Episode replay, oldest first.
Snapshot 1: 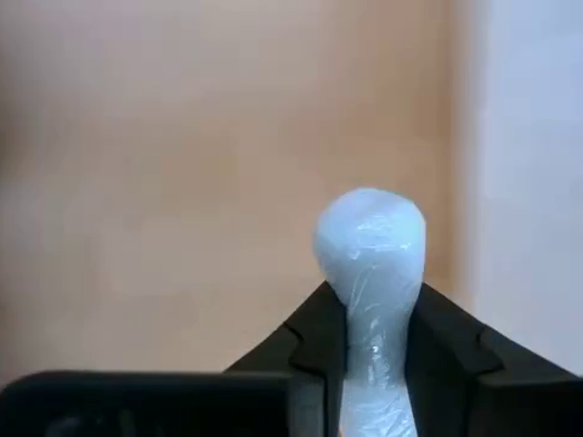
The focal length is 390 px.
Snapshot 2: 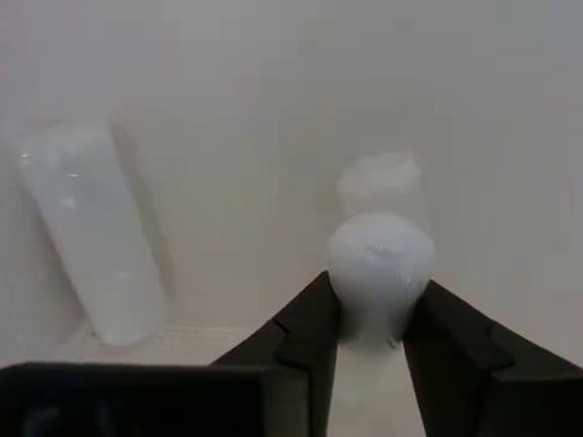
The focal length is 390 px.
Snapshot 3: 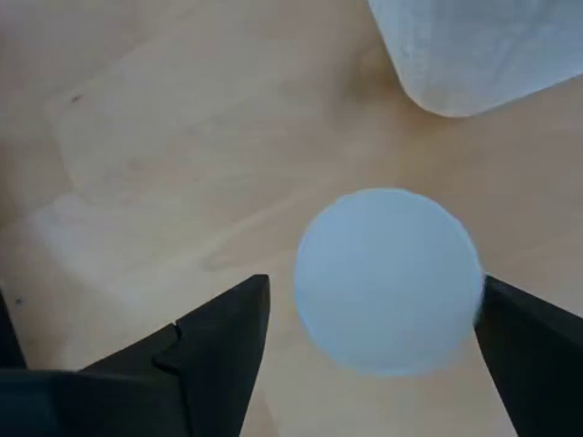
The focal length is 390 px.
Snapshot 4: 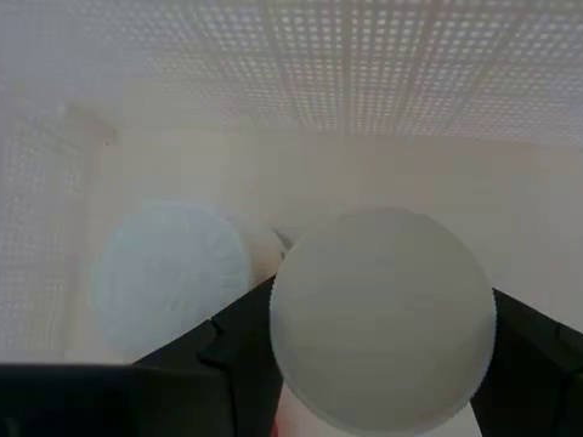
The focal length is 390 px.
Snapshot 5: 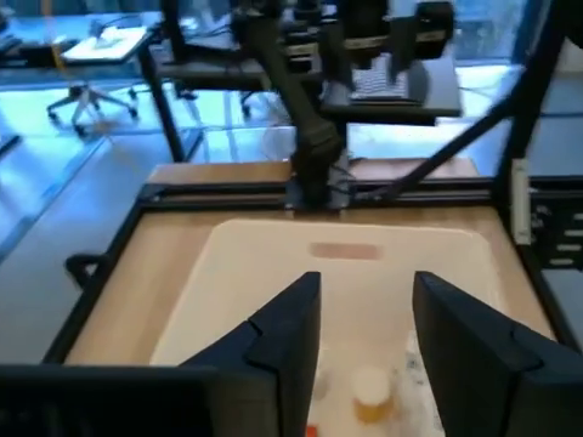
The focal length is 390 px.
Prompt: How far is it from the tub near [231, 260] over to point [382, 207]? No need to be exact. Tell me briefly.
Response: Straight-line distance, the tub near [231, 260] to point [382, 207]: 40 cm.

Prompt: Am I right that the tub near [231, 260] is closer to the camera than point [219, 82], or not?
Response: Yes

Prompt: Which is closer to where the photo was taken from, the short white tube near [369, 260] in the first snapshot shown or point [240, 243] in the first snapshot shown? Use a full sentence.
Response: Checking the short white tube near [369, 260] in the first snapshot shown against point [240, 243] in the first snapshot shown, the one with less depth is the short white tube near [369, 260] in the first snapshot shown.

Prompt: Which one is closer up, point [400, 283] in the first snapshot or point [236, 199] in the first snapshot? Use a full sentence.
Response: Comparing point [400, 283] in the first snapshot with point [236, 199] in the first snapshot, the nearer to the camera is point [400, 283] in the first snapshot.

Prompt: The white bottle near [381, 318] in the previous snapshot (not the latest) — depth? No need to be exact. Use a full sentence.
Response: From the lens, the white bottle near [381, 318] in the previous snapshot (not the latest) is about 7 cm away.

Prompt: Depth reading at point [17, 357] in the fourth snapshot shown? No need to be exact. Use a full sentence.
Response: The distance between the lens and point [17, 357] in the fourth snapshot shown is 18 cm.

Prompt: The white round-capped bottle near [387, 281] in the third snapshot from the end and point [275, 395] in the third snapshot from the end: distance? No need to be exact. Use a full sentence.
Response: distance from the white round-capped bottle near [387, 281] in the third snapshot from the end to point [275, 395] in the third snapshot from the end is roughly 10 cm

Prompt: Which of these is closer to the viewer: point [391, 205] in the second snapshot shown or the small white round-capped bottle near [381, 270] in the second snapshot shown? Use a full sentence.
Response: The nearer to the camera, of point [391, 205] in the second snapshot shown and the small white round-capped bottle near [381, 270] in the second snapshot shown, is the small white round-capped bottle near [381, 270] in the second snapshot shown.

